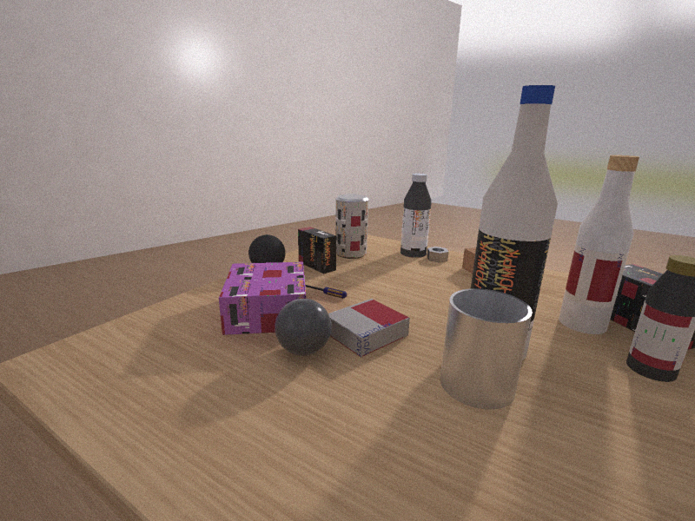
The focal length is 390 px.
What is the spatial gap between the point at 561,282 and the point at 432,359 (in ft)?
1.237

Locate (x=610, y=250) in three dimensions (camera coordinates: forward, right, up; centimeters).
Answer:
(48.6, 32.9, 1.3)

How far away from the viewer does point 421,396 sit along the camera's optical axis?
1.307 feet

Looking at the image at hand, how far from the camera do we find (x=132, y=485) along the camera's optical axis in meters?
0.295

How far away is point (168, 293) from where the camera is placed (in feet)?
7.985

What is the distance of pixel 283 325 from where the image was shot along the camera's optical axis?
434 millimetres

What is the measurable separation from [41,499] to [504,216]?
1.449 m

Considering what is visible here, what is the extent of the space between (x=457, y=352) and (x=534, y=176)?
7.67 inches

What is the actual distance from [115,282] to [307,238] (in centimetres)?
235.8

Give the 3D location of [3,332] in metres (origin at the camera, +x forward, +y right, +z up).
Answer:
(1.957, -1.729, -0.361)

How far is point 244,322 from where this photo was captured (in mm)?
501

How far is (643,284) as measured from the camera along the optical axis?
1.693ft

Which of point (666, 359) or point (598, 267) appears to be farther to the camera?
point (598, 267)

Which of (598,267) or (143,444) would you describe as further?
(598,267)

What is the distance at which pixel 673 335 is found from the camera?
412 mm

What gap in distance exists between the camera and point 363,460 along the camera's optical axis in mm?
321

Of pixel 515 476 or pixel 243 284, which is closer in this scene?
pixel 515 476
